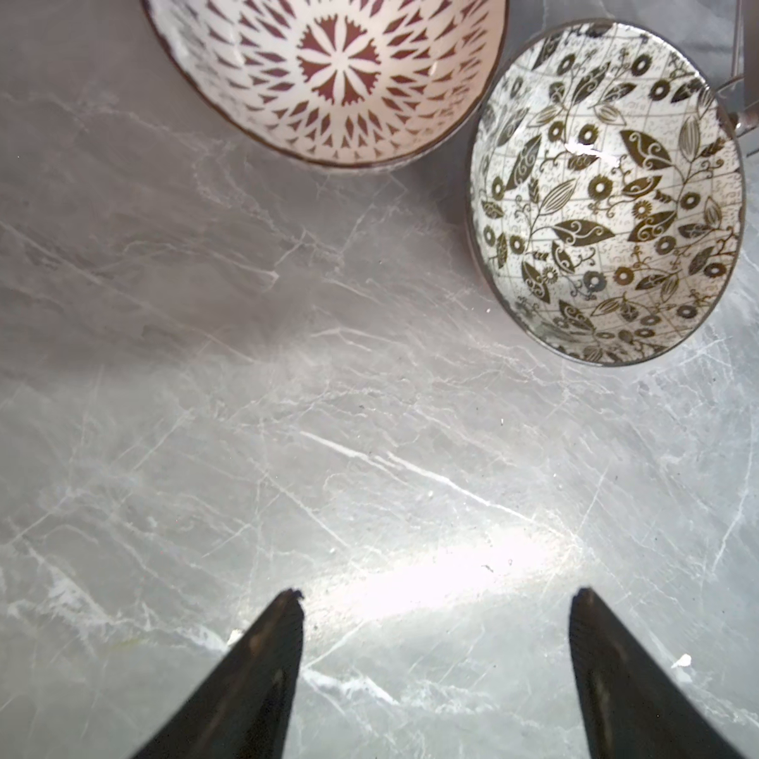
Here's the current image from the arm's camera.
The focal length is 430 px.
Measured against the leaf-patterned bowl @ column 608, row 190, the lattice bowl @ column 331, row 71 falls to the left in the image.
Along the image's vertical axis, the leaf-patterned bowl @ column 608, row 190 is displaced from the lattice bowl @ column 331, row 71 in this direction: down.
